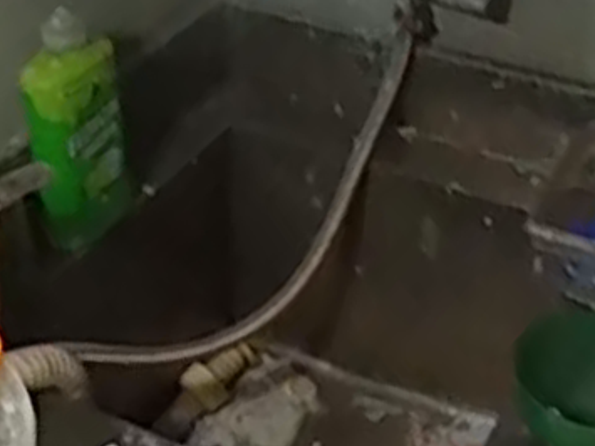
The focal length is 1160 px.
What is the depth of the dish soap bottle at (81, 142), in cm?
102.5
